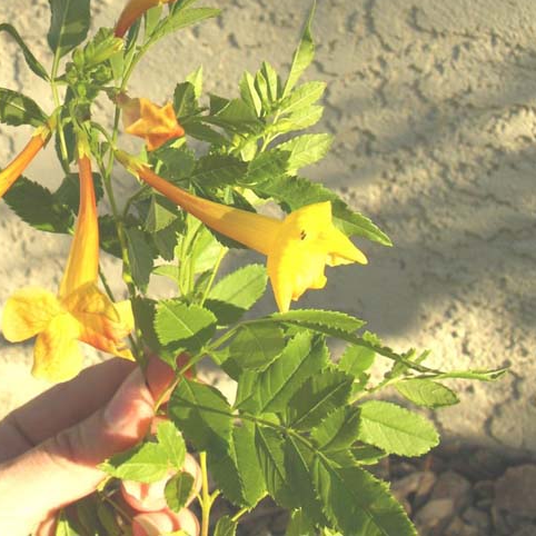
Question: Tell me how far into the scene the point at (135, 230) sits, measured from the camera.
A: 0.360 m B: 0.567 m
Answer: A

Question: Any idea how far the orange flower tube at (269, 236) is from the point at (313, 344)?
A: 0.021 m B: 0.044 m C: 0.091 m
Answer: B

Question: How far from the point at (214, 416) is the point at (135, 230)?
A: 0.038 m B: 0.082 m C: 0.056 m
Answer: C

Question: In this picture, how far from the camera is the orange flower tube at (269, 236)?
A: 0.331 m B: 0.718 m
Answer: A

